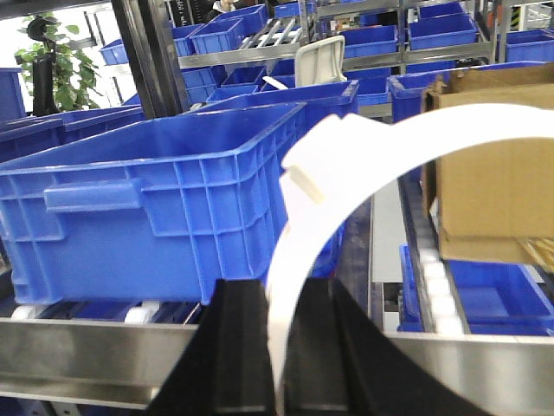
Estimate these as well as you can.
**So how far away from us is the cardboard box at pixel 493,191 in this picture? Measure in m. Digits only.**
0.469

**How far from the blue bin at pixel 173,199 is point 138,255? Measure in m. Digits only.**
0.083

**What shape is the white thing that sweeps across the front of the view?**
It is a curved, arc-like strip.

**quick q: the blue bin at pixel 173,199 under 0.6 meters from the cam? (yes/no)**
Yes

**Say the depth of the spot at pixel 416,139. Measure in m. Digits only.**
0.103

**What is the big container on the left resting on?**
It is resting on a conveyor with rollers and metal side rails.

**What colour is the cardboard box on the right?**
The cardboard box is brown.

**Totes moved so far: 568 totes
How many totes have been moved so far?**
So far, 568 totes have been moved.

